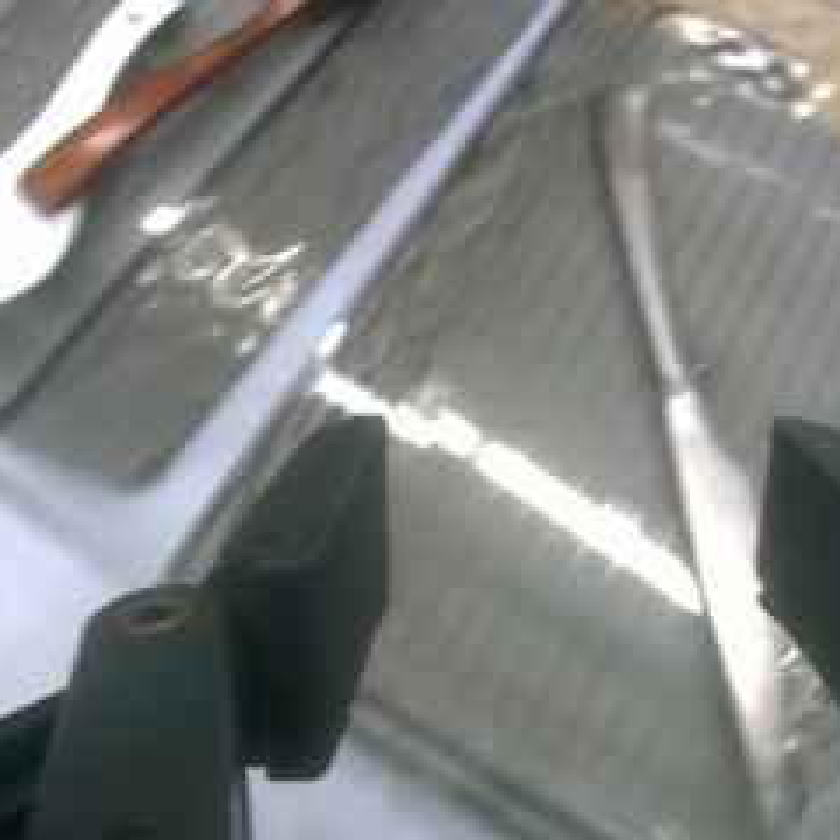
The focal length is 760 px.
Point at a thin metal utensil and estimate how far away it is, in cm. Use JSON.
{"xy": [722, 509], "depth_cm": 22.8}
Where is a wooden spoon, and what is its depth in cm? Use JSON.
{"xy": [57, 180], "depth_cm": 22.7}
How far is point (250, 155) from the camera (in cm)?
25.3
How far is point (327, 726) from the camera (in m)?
0.073
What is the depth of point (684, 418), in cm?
23.3
